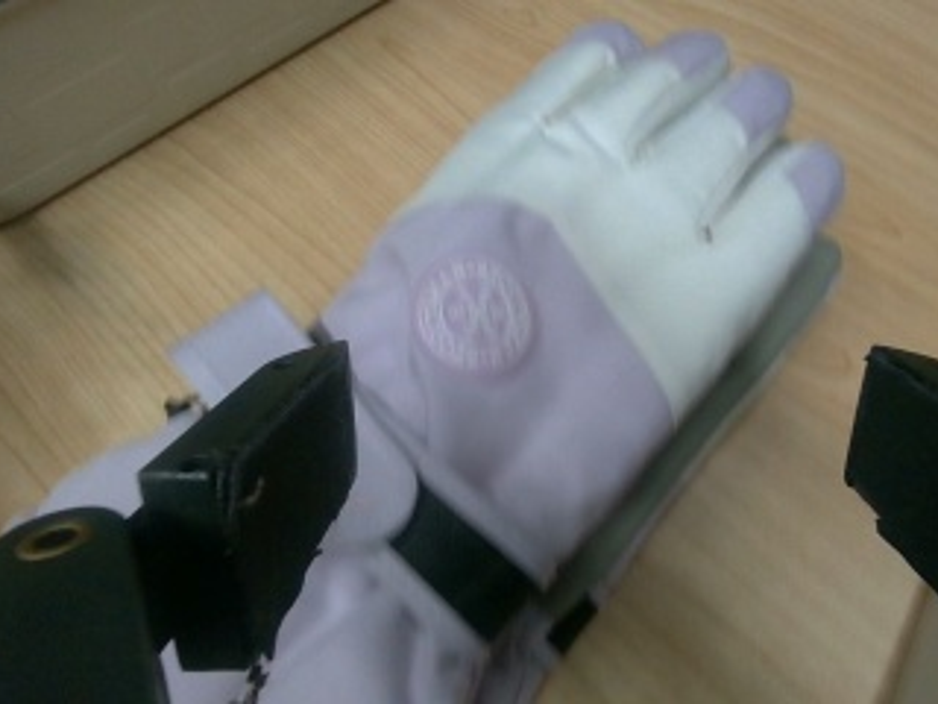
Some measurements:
Question: Would the round snowflake logo go between two walls 0.6 inches apart? (yes/no)
Answer: No

Question: depth of the round snowflake logo
Answer: 5.8 inches

